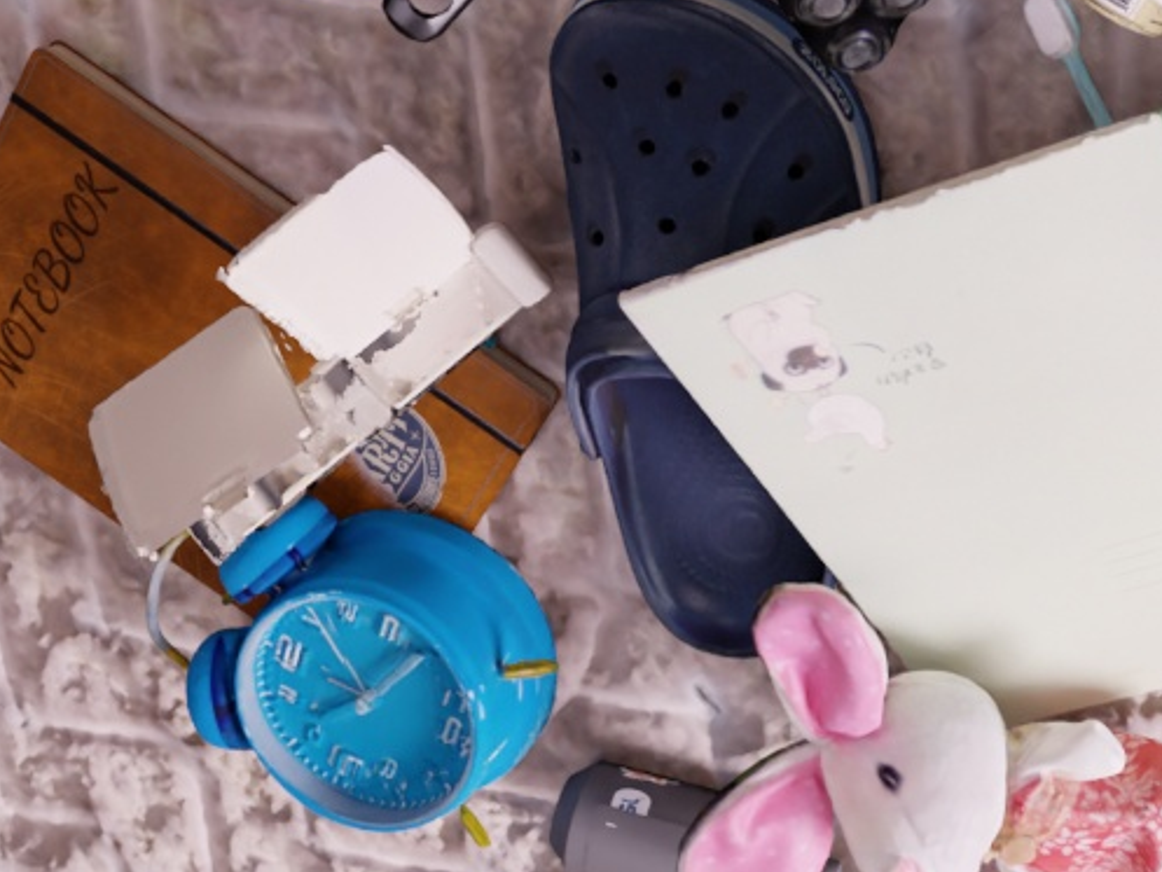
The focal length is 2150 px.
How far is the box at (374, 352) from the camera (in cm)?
68.3
